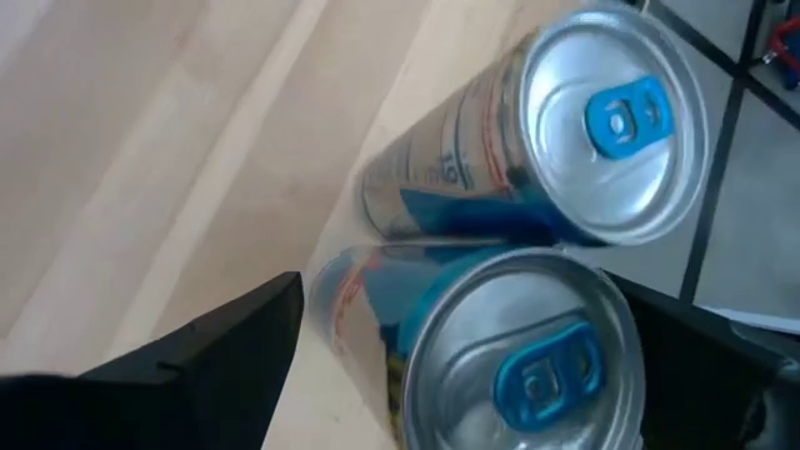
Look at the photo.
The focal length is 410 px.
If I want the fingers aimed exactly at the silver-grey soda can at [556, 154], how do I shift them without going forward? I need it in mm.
right: 24 mm and up: 39 mm
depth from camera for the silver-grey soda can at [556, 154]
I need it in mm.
approximately 87 mm
